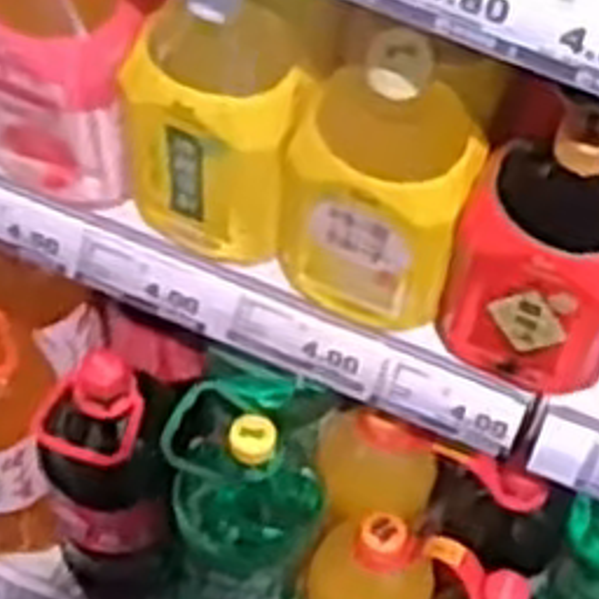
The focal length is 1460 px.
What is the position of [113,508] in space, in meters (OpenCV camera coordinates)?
(-0.129, 0.145, 1.007)

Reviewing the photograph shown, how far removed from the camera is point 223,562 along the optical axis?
99.9 centimetres

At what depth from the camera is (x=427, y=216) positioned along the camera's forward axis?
733 millimetres

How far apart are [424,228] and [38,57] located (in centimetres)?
22.1

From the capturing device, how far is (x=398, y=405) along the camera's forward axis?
86.0 cm

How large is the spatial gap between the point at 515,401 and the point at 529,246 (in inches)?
5.66

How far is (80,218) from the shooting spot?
891mm

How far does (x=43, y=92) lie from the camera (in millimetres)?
797

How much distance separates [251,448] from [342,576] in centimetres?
15.2

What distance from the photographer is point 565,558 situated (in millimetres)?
1034

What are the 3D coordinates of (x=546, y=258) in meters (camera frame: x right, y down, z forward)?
(0.121, -0.020, 0.723)

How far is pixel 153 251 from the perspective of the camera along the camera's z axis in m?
0.881

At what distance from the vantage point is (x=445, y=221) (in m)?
0.734

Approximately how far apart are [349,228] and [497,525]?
11.65 inches

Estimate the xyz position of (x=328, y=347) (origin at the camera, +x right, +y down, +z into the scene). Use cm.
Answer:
(1.7, 2.8, 85.9)

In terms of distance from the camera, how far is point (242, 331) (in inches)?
34.15

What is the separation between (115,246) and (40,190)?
0.054 m

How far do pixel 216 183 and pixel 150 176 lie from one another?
0.132ft
